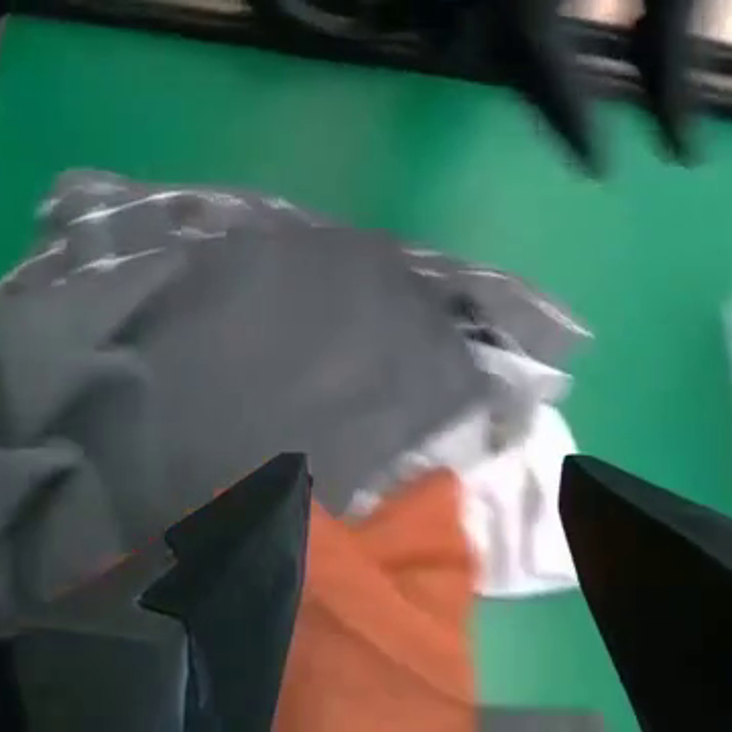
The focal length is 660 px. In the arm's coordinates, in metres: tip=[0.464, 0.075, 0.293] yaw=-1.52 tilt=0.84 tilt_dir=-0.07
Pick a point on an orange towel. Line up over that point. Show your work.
Orange towel: at (379, 663)
Going straight down, the gripper lands at: (359, 600)
Offset right in the picture ≈ 0.008 m
Offset up in the picture ≈ -0.020 m
Picture right, in the arm's axes = (cos(yaw), sin(yaw)) = (cos(-1.52), sin(-1.52)) = (0.051, -0.999)
Picture up, in the arm's axes = (-sin(yaw), cos(yaw)) = (0.999, 0.051)
Move = offset right * picture right + offset up * picture up = 0.008 * (0.051, -0.999) + (-0.020) * (0.999, 0.051) = (-0.020, -0.009) m
Goal = tip + move = (0.464, 0.075) + (-0.020, -0.009) = (0.444, 0.066) m
Length of the move = sqrt((-0.020)^2 + (-0.009)^2) = 0.022 m
Lined up to begin with (within 0.02 m)? 0.022 >= 0.02, so no
